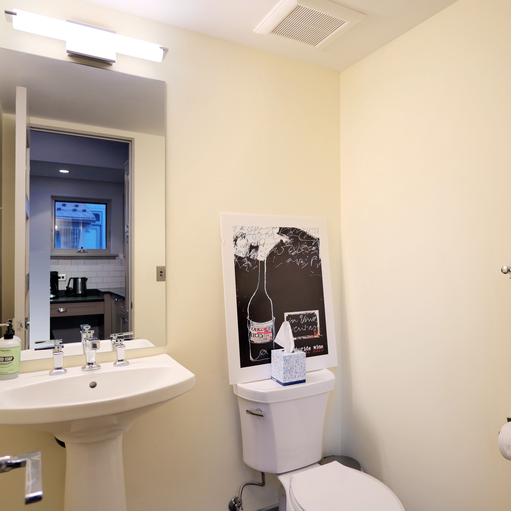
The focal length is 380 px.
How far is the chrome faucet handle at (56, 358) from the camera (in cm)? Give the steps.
Opposite edges: (49, 340), (53, 375)
Actual size ≈ 12.4 cm
Size in the image = √((53 - 49)² + (375 - 340)²) = 35 px
Depth = focal length · actual size / size in the image = 380 · 12.4 / 35 = 134.6 cm
